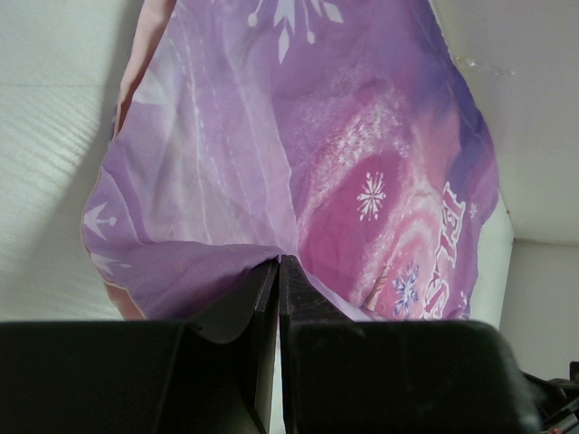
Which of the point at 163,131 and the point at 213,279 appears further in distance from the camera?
the point at 163,131

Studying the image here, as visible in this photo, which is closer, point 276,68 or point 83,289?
point 83,289

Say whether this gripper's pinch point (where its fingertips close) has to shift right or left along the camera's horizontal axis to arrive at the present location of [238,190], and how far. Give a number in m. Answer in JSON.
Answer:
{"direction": "left", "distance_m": 0.023}

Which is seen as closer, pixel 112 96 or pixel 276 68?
pixel 112 96

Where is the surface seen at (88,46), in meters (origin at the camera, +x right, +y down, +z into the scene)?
(-0.083, -0.072, 0.143)

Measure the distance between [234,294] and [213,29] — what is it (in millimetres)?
143

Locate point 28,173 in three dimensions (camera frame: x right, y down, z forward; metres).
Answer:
(-0.098, -0.018, 0.130)

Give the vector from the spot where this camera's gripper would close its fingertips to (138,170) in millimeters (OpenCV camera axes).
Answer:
(-59, -38, 0)

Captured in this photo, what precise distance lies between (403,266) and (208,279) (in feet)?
0.899

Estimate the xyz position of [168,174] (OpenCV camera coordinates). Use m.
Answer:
(-0.056, -0.021, 0.160)

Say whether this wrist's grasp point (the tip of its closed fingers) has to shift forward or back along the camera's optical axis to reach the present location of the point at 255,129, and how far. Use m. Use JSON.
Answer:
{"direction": "forward", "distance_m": 0.052}

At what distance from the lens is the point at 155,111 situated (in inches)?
6.08

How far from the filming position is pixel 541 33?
393 millimetres

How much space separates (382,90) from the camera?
11.22 inches

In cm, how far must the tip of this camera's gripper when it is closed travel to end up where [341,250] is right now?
13.1

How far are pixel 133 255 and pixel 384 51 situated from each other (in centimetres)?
25.3

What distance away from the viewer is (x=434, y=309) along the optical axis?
43.4cm

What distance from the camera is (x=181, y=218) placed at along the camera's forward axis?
0.541 feet

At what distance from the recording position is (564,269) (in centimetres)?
78.5

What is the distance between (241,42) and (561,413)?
531 millimetres

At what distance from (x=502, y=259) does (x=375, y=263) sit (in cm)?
57.6

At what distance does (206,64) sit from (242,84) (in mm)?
25

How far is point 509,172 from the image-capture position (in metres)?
0.633

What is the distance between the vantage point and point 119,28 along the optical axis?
15.0 cm

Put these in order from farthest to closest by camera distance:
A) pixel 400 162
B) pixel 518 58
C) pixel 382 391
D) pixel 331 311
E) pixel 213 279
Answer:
pixel 518 58, pixel 400 162, pixel 213 279, pixel 331 311, pixel 382 391

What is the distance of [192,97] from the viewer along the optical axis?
0.554 feet

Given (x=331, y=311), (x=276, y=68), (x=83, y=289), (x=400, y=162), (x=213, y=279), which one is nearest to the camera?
(x=331, y=311)
